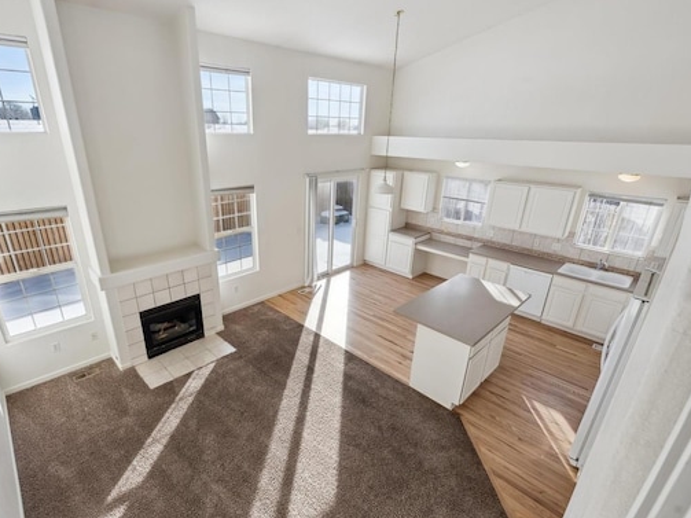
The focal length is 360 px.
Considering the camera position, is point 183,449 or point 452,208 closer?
point 183,449

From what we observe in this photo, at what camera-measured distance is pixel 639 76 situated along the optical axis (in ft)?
15.1

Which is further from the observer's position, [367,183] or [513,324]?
[367,183]

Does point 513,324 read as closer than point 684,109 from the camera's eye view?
No

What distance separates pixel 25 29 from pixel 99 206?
65.2 inches

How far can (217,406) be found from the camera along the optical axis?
3.51m

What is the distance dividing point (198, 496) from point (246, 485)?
371 millimetres

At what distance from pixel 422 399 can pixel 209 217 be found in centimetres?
327

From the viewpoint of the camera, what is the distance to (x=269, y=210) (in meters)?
5.39

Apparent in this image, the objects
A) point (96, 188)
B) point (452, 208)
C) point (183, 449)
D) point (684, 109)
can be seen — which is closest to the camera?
point (183, 449)

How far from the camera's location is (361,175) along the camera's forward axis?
684 cm

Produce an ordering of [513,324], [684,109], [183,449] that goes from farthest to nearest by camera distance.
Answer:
[513,324], [684,109], [183,449]

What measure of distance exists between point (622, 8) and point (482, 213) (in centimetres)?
292

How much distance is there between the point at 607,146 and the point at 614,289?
1.79 metres

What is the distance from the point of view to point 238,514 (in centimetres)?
256

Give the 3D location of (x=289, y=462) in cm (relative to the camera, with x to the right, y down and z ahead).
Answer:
(-50, 175, 300)

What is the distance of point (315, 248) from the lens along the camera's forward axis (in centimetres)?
619

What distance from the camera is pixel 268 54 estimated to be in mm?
4783

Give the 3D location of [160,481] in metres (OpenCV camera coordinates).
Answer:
(-1.51, 1.80, 2.71)

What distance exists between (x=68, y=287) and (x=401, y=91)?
19.9 ft

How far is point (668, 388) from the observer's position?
774 mm

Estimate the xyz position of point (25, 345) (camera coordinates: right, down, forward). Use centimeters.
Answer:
(-339, 92, 341)

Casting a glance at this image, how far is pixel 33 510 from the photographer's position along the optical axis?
2405mm
